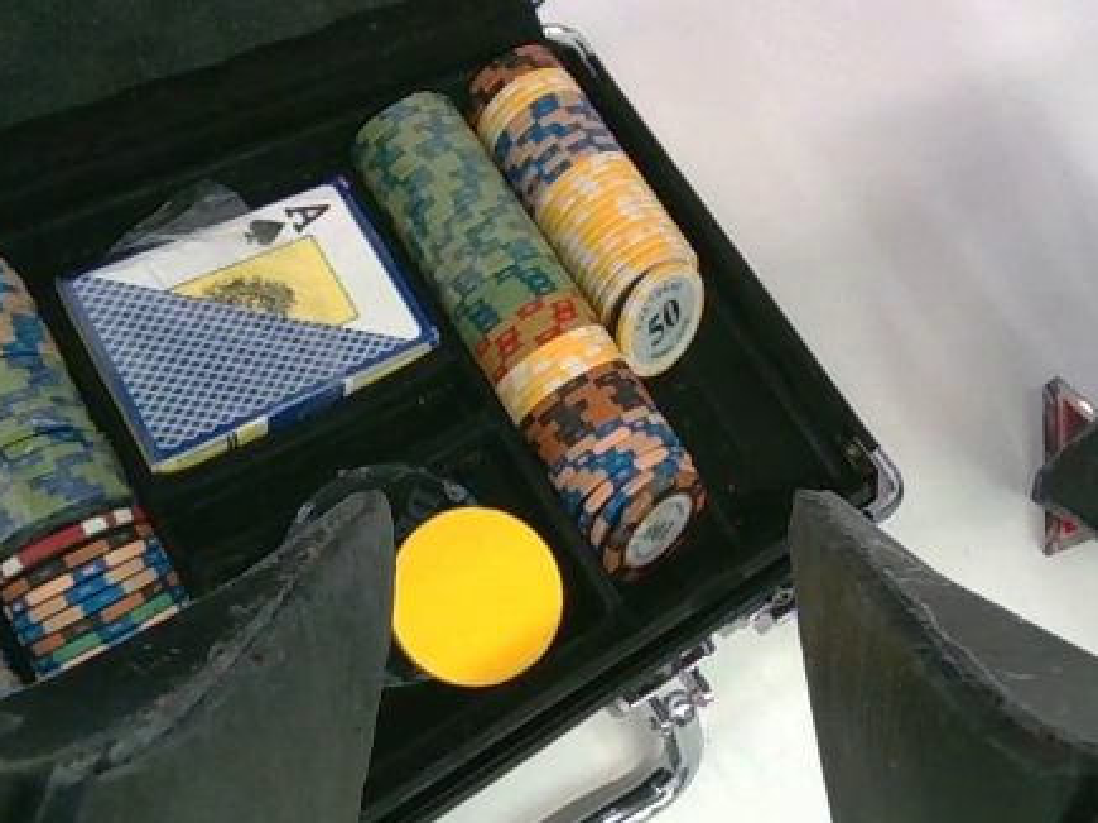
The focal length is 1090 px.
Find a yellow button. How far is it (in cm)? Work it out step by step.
Position in the image: (475, 612)
Edges: (478, 508), (478, 685)
Size in the image = 685 - 508 = 177 px
Physical size: about 4.9 cm
Depth = focal length * physical size / size in the image = 1090 * 4.9 / 177 = 30.2 cm
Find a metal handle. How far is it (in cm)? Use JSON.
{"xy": [609, 814], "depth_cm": 31.1}
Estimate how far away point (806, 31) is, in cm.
46.9
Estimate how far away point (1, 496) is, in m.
0.266
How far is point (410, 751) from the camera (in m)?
0.285
